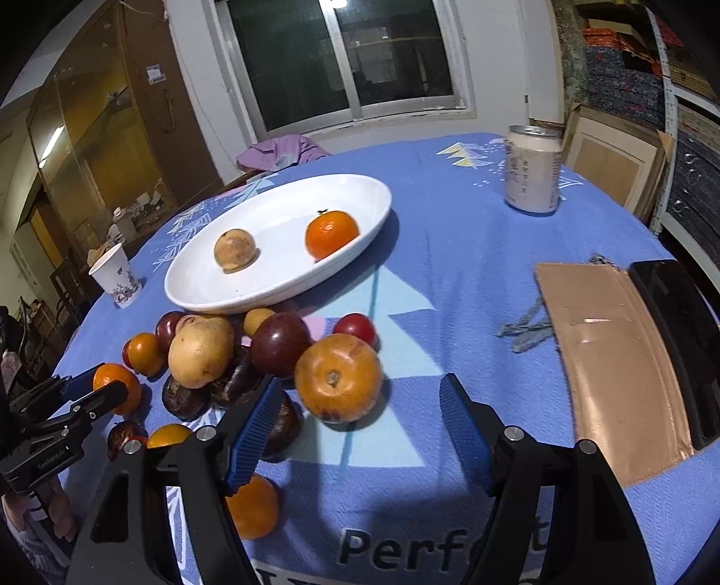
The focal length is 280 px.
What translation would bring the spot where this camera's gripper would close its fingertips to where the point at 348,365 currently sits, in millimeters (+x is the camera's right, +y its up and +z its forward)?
(-7, 10, -5)

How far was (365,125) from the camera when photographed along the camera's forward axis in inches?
44.64

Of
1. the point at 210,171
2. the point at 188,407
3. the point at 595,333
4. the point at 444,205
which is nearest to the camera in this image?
the point at 595,333

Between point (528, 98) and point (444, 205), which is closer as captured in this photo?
point (444, 205)

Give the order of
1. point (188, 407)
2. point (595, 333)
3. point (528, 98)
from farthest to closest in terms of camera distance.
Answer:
1. point (528, 98)
2. point (188, 407)
3. point (595, 333)

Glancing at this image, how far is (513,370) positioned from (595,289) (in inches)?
3.91

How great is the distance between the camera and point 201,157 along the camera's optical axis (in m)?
1.112

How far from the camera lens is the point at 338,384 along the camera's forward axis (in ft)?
0.401

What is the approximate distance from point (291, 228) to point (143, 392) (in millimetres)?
238

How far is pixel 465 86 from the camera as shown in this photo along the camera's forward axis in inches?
37.82

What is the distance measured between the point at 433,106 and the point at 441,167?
1.101 m

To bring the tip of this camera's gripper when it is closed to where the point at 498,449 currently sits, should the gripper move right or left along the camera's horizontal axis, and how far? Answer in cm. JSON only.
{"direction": "right", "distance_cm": 3.9}

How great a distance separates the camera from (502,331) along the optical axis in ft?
0.502

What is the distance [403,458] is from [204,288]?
24.4 cm

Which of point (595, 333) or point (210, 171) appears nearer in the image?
point (595, 333)

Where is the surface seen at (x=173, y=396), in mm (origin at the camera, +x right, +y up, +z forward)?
(-129, -61, 150)

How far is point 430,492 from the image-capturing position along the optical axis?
0.102 meters

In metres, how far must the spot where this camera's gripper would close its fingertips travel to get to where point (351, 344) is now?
0.020

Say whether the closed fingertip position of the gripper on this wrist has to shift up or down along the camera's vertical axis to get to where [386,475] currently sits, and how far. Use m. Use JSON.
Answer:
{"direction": "down", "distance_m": 0.043}

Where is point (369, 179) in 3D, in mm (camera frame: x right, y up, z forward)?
(9, 145, 293)

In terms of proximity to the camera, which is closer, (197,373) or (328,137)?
(197,373)

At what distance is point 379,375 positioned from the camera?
12.8 centimetres

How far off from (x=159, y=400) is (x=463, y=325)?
239 mm

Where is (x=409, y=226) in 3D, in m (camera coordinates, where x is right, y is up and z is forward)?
(0.047, 0.080, 0.266)

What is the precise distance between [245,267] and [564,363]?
28.4cm

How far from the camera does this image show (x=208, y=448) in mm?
64

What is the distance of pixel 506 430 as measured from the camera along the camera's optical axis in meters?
0.071
